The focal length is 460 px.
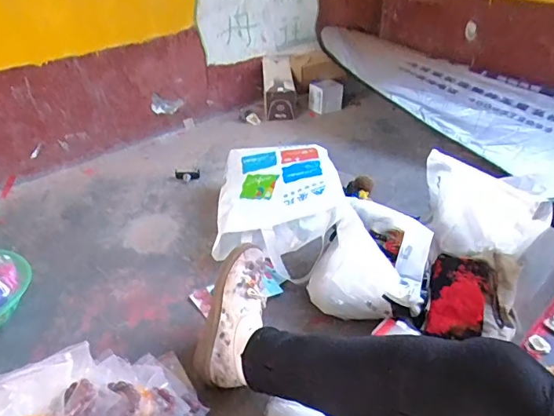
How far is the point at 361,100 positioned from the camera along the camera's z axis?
1.761 meters

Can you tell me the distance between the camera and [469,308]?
83.0 centimetres

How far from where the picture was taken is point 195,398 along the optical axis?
69.4 centimetres

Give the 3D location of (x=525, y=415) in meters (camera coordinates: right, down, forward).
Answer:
(0.247, 0.206, 0.458)

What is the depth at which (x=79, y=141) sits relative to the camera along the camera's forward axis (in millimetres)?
1416

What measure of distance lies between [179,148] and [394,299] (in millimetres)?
980

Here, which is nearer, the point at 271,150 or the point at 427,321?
the point at 427,321

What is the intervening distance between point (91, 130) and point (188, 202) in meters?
0.442

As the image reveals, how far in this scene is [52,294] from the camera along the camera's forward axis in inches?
36.74

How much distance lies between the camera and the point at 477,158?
4.435 feet

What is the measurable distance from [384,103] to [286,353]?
113.8cm

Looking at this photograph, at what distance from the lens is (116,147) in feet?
4.976

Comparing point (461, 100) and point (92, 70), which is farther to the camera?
point (461, 100)

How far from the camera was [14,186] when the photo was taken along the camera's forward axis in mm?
1295

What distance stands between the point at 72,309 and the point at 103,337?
110 mm

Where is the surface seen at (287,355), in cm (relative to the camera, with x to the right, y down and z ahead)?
(1.5, 20.2, 63.1)

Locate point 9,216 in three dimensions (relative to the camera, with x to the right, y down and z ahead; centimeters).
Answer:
(-70.1, 2.2, 120.7)

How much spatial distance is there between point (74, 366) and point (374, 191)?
857mm

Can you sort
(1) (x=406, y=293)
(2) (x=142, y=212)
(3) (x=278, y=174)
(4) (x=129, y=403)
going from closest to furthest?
(4) (x=129, y=403) < (1) (x=406, y=293) < (3) (x=278, y=174) < (2) (x=142, y=212)

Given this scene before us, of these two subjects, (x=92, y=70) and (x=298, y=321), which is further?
(x=92, y=70)

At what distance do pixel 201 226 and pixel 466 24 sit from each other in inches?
59.59

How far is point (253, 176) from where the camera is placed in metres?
1.116

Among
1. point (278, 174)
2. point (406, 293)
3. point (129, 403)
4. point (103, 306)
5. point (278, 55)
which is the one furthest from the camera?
point (278, 55)
